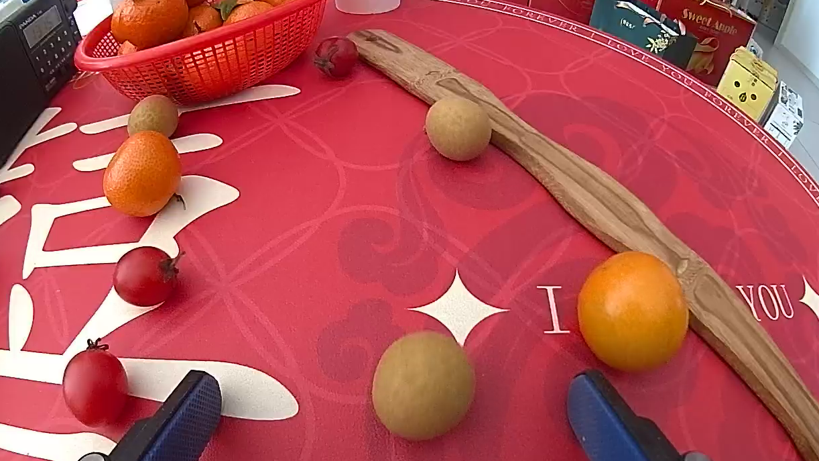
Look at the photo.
Operator: From which side should air be blown at the long brown wooden board at column 598, row 203 to move it away from the photo's middle, left or right?
A. right
B. left
Robot: B. left
Operator: When the long brown wooden board at column 598, row 203 is dragged toward the photo's centre, which side of it trails, right or left?
A. right
B. left
Robot: A. right
